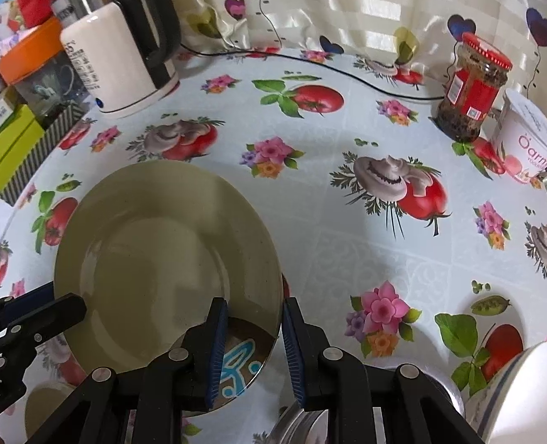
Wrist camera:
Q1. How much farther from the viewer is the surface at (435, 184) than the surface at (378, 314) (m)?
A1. approx. 0.053m

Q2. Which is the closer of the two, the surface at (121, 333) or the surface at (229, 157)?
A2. the surface at (121, 333)

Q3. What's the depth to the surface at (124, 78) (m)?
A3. approx. 0.267m

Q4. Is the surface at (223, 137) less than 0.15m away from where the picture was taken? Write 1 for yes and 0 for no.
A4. 0

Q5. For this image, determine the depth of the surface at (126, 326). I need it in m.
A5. approx. 0.124m

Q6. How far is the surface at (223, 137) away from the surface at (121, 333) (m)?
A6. approx. 0.216m

